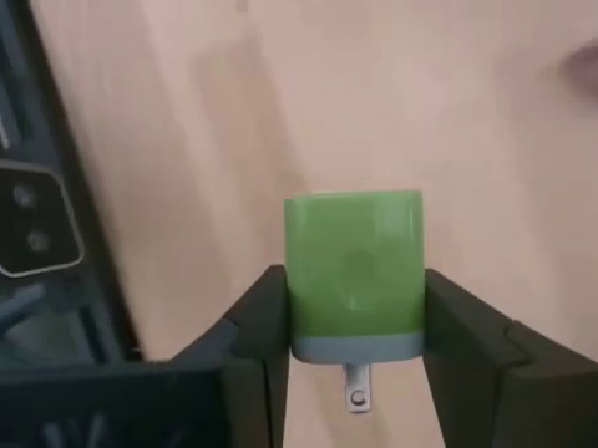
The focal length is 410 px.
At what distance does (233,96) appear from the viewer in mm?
181

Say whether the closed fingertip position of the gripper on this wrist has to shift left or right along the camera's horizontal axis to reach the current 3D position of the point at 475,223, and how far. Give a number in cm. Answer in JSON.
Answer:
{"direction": "right", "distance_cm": 6.5}

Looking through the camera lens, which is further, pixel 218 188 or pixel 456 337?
pixel 218 188

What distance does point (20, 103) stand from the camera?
0.590 feet

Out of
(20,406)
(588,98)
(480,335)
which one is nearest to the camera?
(20,406)

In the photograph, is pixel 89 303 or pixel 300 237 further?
pixel 89 303

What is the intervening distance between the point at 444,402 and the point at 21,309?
6.95 inches

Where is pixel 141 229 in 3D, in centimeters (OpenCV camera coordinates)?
(-7.1, 0.2, 18.4)

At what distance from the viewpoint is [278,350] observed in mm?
75

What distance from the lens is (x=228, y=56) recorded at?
18.0 centimetres

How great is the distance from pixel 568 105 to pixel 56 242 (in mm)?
224

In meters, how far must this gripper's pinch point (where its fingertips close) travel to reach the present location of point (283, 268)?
0.022

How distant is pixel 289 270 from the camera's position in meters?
0.087

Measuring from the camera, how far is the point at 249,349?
2.46 inches

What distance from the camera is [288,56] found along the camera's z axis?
179 mm

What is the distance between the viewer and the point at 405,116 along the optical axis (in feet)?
0.582

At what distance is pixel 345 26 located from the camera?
0.583ft

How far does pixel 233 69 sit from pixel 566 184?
0.514 ft

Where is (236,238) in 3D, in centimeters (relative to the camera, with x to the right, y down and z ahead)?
(-2.8, 0.6, 18.2)

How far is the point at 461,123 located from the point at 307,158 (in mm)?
70

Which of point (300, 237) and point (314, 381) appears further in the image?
point (314, 381)

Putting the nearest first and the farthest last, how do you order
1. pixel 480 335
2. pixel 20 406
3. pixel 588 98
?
pixel 20 406 < pixel 480 335 < pixel 588 98

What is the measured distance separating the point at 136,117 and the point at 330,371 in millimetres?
144

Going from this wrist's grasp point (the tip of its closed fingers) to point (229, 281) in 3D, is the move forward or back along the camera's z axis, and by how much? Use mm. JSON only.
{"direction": "forward", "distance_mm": 74}

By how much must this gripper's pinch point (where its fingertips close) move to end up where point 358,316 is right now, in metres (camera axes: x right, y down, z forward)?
(-0.001, 0.001, -0.025)

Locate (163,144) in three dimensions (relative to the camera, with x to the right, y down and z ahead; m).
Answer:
(-0.060, -0.035, 0.183)

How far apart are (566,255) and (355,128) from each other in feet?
0.360
